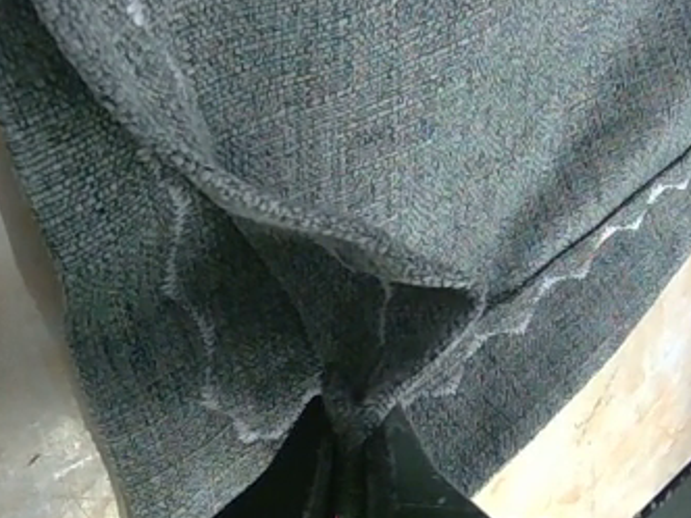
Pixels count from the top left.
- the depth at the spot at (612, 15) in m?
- 0.188 metres
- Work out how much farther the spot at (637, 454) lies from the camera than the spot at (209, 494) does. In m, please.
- 0.174 metres
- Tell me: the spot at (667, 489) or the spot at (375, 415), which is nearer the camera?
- The spot at (375, 415)
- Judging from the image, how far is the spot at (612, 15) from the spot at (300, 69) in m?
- 0.085 metres
